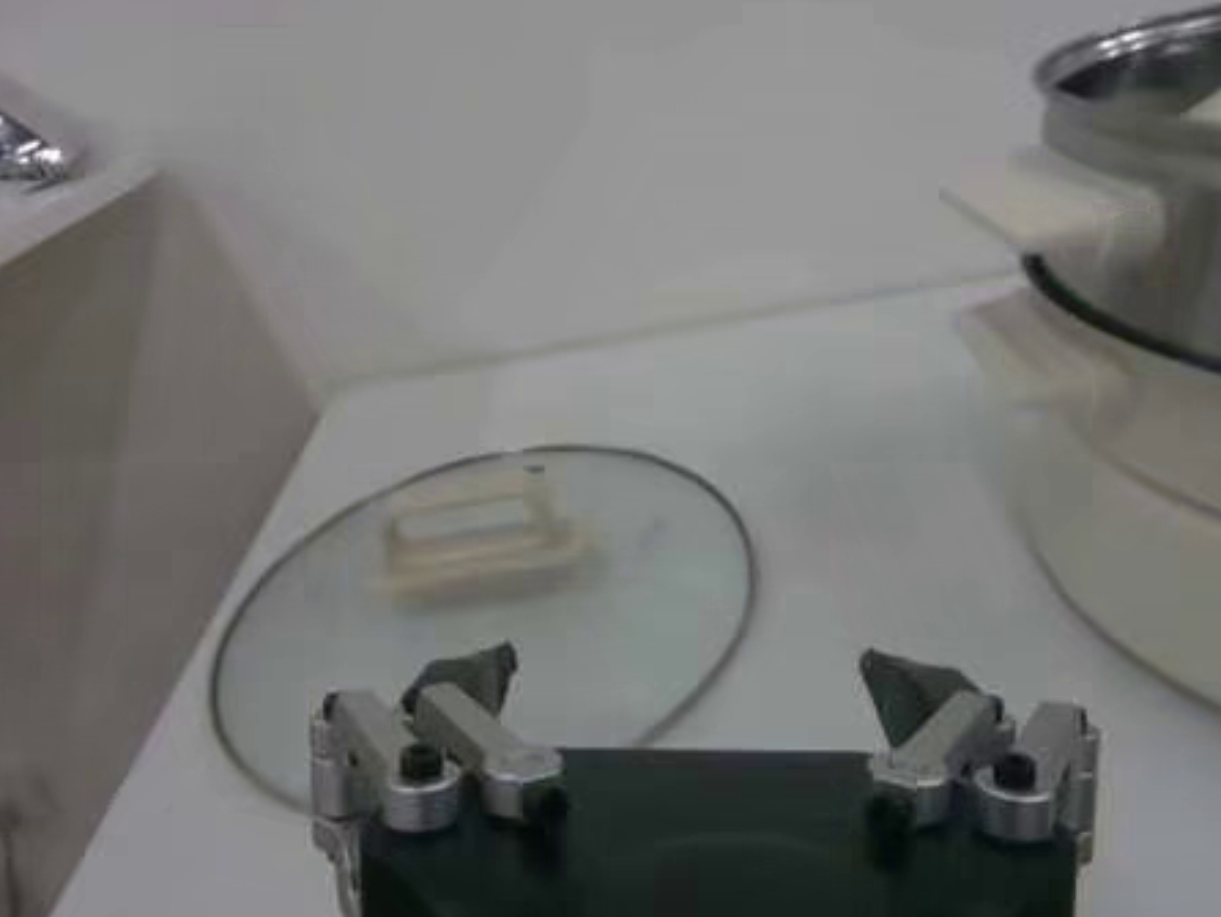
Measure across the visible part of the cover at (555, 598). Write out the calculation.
Real size ≈ 28.0 cm
Edge pixels: (215, 666), (752, 559)
Size in pixels = √((752 − 215)² + (666 − 559)²) = 548 px
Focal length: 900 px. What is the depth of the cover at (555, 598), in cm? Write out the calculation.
Distance = focal length × real size / size in pixels = 900 × 28.0 / 548 = 46.0 cm
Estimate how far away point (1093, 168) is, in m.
0.30
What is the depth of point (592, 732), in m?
0.39
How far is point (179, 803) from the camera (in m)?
0.39
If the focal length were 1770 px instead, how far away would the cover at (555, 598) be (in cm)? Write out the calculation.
Distance = focal length × real size / size in pixels = 1770 × 28.0 / 548 = 90.4 cm
